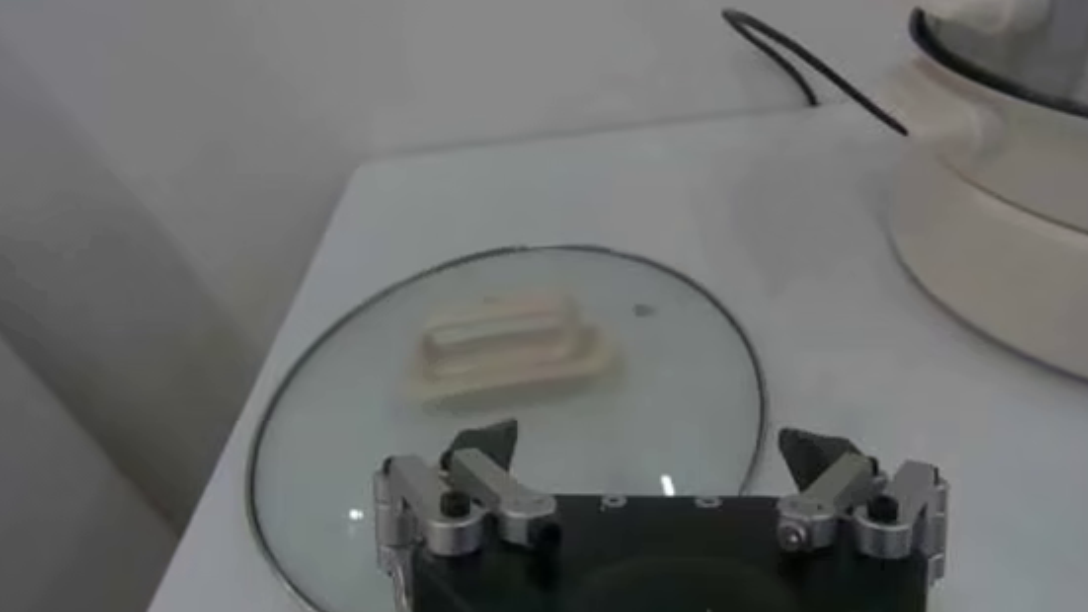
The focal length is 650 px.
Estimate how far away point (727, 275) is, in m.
0.446
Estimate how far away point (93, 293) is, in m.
0.647
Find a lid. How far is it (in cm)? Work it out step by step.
Position in the image: (575, 340)
Edges: (251, 523), (730, 318)
Apparent size = √((730 − 251)² + (523 − 318)²) = 521 px
Real size ≈ 28.0 cm
Distance from the camera = focal length × real size ÷ apparent size = 650 × 28.0 ÷ 521 = 34.9 cm
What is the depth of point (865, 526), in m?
0.150
